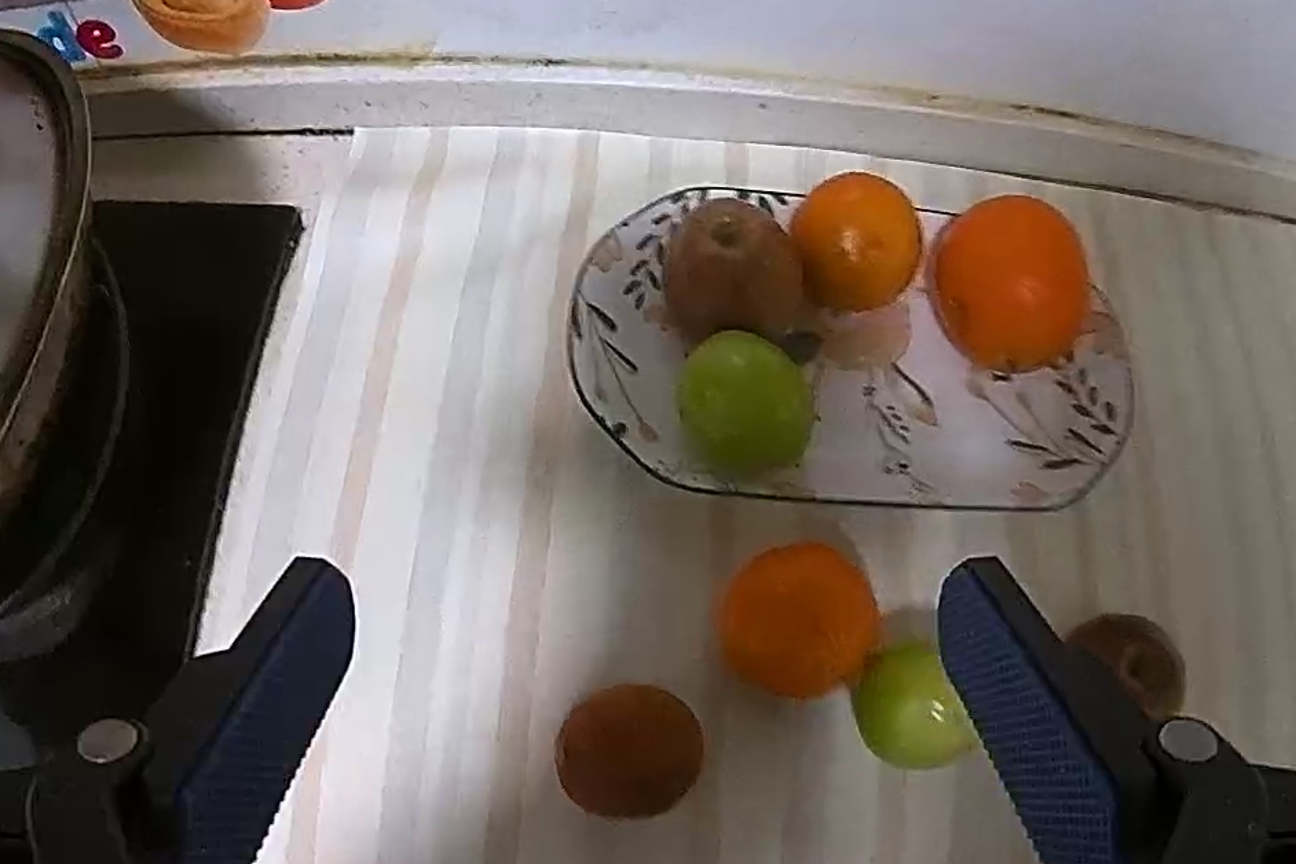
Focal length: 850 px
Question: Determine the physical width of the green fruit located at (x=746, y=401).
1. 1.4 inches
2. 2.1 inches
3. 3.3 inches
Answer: 2

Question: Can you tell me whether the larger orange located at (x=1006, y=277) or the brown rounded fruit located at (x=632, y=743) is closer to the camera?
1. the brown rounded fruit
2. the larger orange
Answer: 1

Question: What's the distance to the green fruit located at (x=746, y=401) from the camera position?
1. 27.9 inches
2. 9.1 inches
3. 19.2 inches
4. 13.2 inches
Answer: 4

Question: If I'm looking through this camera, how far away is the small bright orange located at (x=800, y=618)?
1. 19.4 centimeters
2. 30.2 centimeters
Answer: 2

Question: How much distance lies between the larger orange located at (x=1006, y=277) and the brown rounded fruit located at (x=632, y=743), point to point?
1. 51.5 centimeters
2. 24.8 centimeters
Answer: 2

